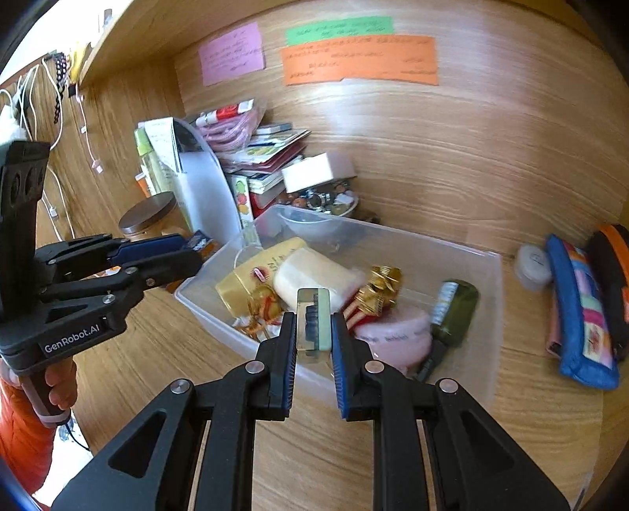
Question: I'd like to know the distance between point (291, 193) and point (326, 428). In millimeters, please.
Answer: 281 millimeters.

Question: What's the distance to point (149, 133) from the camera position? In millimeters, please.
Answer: 262 millimeters.

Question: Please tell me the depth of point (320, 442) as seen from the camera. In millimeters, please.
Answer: 153 millimeters.

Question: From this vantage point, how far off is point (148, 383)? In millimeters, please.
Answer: 198 millimeters.

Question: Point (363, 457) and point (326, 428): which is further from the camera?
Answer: Point (326, 428).

